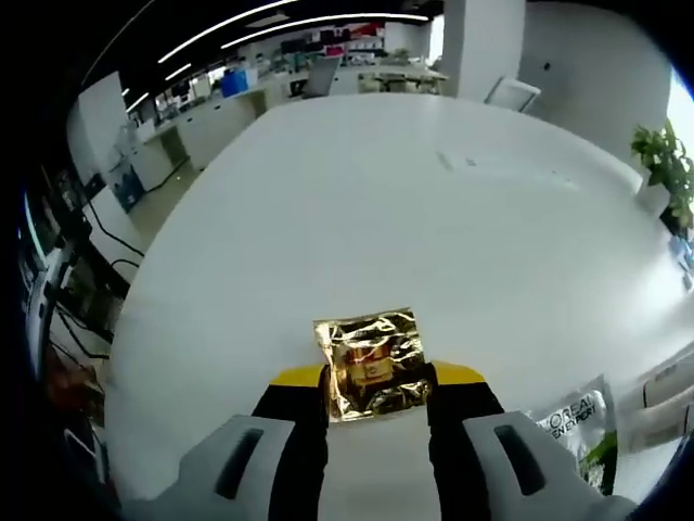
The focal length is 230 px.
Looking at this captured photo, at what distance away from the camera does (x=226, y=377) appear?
0.491 ft

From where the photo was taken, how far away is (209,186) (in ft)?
1.10

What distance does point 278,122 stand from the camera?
531mm

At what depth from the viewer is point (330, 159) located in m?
0.34

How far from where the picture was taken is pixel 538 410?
0.395 ft

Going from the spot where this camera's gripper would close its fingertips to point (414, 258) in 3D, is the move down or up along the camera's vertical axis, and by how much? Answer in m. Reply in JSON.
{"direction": "up", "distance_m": 0.058}

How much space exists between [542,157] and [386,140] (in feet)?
1.27

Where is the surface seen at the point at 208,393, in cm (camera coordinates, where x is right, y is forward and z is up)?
(-14.0, 13.8, -10.9)

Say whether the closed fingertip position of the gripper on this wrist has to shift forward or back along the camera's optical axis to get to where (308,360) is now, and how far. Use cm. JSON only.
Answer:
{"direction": "forward", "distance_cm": 3.8}

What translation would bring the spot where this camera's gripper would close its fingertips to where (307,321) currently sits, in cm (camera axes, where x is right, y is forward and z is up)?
(-5.0, 5.7, 0.5)

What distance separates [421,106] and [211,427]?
811 millimetres

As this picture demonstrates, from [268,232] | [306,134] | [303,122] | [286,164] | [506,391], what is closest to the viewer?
[506,391]

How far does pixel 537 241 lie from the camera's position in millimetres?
228

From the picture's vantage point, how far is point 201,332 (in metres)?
0.17

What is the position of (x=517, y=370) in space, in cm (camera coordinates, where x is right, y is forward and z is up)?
(12.1, 14.6, -8.5)

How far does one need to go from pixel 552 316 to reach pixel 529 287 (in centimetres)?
4.0

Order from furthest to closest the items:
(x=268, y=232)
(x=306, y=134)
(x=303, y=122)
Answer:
1. (x=303, y=122)
2. (x=306, y=134)
3. (x=268, y=232)

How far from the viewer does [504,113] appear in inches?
25.28

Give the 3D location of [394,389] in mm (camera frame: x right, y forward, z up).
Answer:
(13, 117, -69)

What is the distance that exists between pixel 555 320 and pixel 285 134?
597 millimetres

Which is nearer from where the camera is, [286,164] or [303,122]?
[286,164]

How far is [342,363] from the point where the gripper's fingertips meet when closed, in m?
0.01

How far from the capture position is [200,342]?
166 millimetres

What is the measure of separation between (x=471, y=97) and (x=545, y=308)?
8.404 feet

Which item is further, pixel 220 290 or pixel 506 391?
pixel 220 290

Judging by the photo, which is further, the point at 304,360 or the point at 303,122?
the point at 303,122

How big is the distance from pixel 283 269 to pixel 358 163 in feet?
0.69
